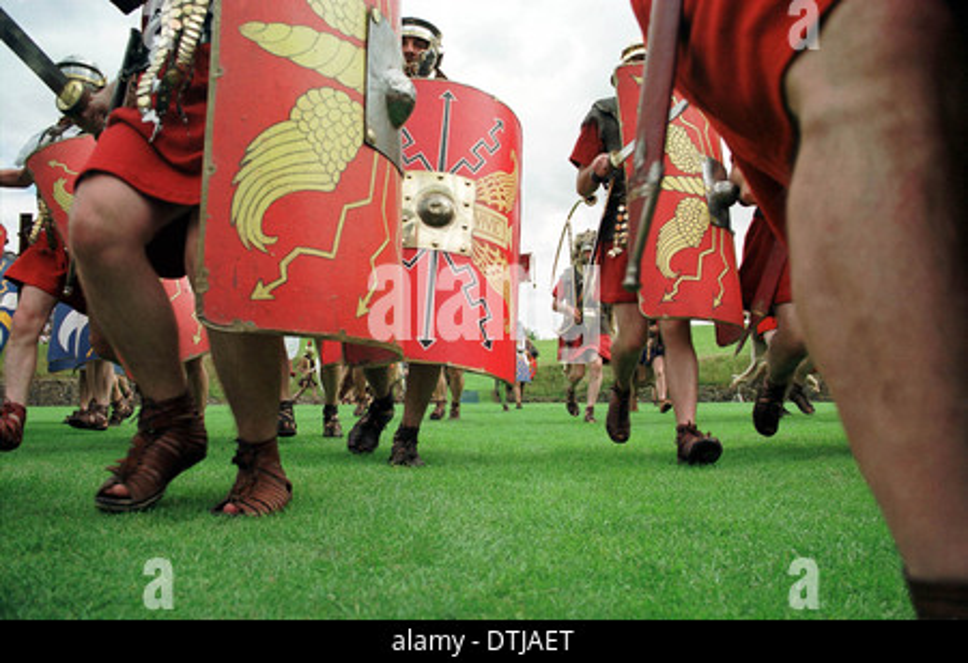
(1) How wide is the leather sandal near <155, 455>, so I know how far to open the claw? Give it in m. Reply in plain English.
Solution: The real width of the leather sandal near <155, 455> is roughly 0.123 metres.
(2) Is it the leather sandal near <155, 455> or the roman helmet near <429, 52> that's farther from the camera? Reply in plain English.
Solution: Depth comparison of the leather sandal near <155, 455> and the roman helmet near <429, 52>: the farther is the roman helmet.
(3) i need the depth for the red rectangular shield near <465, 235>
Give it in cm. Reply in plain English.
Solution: Looking through the camera, the red rectangular shield near <465, 235> is about 259.3 centimetres away.
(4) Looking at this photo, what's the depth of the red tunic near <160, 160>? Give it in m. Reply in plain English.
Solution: Measured from the camera, the red tunic near <160, 160> is 1.716 metres away.
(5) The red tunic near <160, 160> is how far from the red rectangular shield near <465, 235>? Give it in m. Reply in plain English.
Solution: A string stretched from the red rectangular shield near <465, 235> to the red tunic near <160, 160> would measure 1.067 metres.
